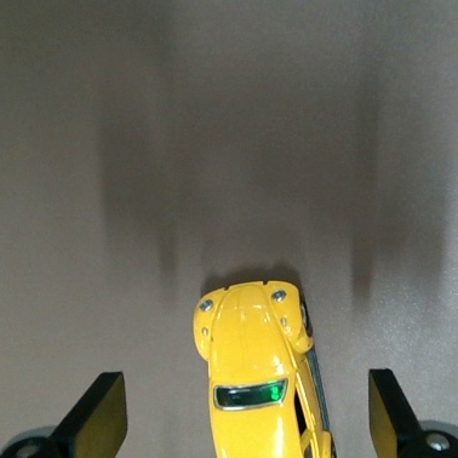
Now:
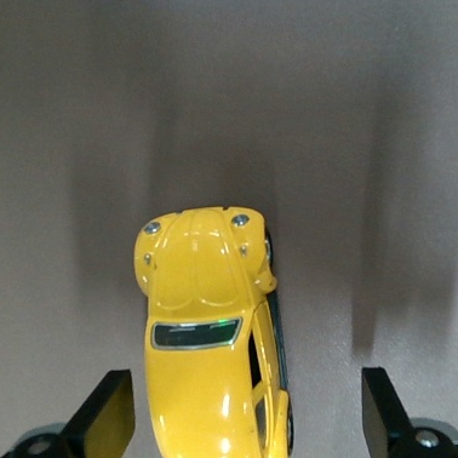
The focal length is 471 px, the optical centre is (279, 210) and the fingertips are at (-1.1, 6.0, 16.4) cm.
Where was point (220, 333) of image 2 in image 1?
[270, 392]
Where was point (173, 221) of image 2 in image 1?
[223, 297]
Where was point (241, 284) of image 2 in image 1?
[284, 351]
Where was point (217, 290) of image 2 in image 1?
[265, 357]
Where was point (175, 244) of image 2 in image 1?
[226, 318]
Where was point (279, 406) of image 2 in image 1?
[323, 447]
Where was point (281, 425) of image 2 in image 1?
out of view
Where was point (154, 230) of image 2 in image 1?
[208, 308]
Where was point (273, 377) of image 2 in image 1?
[316, 423]
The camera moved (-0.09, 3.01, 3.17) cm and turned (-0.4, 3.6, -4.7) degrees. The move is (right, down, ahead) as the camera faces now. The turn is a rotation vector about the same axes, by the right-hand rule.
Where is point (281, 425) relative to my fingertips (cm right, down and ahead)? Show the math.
Same point in image 1: out of view, so can't triangulate
Depth by eye ≈ 15.7 cm
Right of the camera = (x - centre x) * depth / focal length = (281 - 279) * 15.7 / 471 = 0.1 cm
Down from the camera = (y - centre y) * depth / focal length = (425 - 210) * 15.7 / 471 = 7.2 cm
Offset = (right, down, depth) - fingertips = (0.1, 7.2, 15.7) - (-1.1, 6.0, 16.4) = (1.2, 1.2, -0.7) cm
Between the fingers? maybe
